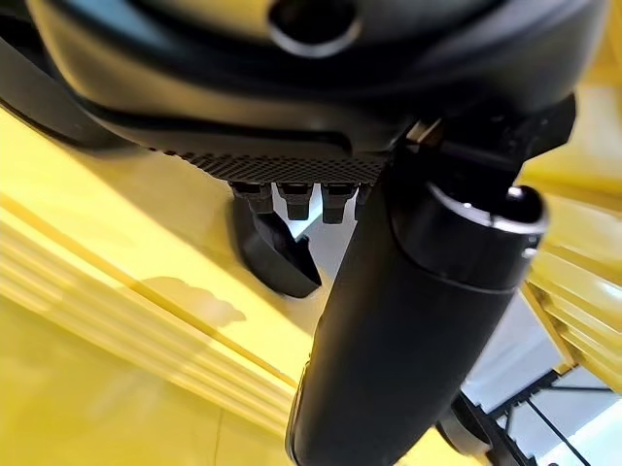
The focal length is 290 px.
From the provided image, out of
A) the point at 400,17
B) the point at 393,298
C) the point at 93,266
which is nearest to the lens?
the point at 400,17

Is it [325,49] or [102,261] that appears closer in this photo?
[325,49]

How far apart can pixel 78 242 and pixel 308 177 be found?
0.187 m

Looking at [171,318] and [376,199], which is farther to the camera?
[171,318]

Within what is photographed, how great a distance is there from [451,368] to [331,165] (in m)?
0.056

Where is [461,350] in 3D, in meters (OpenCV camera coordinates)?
(0.031, 0.023, 0.066)

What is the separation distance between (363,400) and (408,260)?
0.043m

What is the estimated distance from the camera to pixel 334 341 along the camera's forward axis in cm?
7.8

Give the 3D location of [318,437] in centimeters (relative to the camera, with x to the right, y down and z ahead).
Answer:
(-0.1, 5.7, 8.9)

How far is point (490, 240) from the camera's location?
55mm

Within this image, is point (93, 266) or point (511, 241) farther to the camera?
point (93, 266)

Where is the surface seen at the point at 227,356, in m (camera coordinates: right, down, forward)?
(-0.079, 0.091, 0.247)

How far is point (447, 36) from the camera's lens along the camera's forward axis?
0.041 m

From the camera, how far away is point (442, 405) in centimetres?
7.5

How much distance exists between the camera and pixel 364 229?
0.221 ft

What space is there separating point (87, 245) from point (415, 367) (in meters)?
0.217

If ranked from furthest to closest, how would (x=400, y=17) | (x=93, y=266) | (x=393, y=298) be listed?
1. (x=93, y=266)
2. (x=393, y=298)
3. (x=400, y=17)

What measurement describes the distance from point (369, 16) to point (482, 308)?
0.182 feet

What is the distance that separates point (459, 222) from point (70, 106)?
0.318 metres

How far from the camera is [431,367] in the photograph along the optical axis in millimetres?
69

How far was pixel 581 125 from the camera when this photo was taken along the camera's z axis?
0.267 meters

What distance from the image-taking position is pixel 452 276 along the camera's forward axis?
59 mm

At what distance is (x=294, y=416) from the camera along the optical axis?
9.9 centimetres
